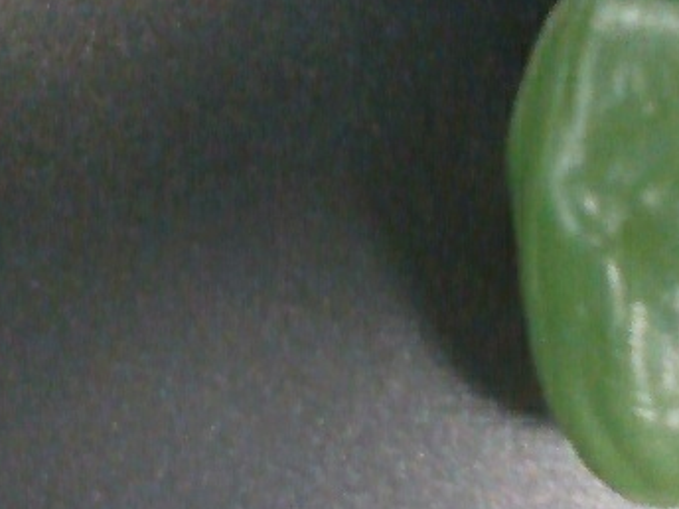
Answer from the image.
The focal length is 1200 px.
For this image, is the camera closer to point <589, 156> or not, when compared with point <468, 488>? (Y/N) Y
Which is closest to the camera between point <531, 156> and point <150, 348>? point <531, 156>
Point <304, 338> is how far from the camera, in mm? roughly 151 mm
Point <589, 156> is how far from point <468, 488>, in mm? roughly 54 mm
Tell me the distance from the viewpoint to point <281, 52>. Answer in mm. roughly 153 mm
